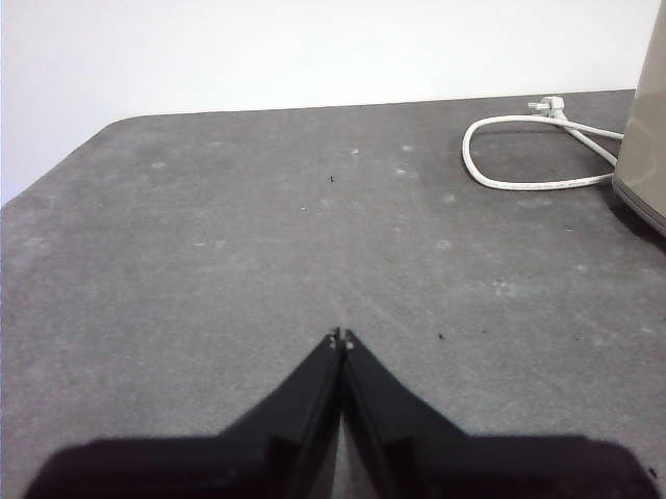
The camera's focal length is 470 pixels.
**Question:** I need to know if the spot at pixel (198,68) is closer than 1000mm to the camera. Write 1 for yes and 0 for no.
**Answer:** 1

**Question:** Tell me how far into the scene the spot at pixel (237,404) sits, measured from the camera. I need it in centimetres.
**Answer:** About 27.0cm.

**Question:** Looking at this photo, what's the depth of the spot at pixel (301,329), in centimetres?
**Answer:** Somewhere near 32.0cm.

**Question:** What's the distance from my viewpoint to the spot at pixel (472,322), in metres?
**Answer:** Close to 0.315m.

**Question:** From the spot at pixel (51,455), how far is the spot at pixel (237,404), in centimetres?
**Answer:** Looks like 9.8cm.

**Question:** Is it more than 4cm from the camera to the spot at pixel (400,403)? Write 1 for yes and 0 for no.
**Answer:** 1

